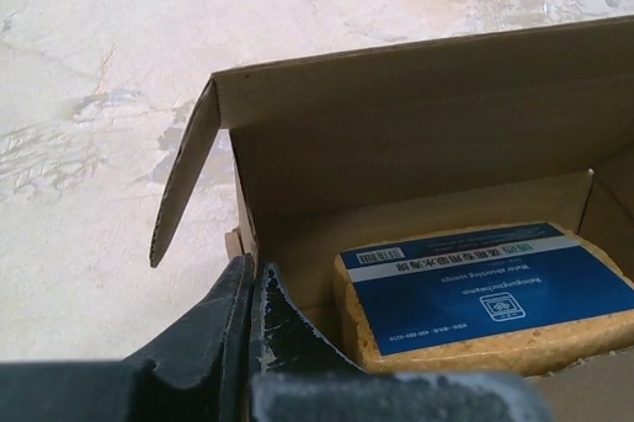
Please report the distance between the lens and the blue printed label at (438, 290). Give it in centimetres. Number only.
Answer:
19.4
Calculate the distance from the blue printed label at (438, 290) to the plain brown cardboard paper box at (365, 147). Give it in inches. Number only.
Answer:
2.8
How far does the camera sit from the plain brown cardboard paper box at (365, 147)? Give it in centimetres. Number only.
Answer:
16.5
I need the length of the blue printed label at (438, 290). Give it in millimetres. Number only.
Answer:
102
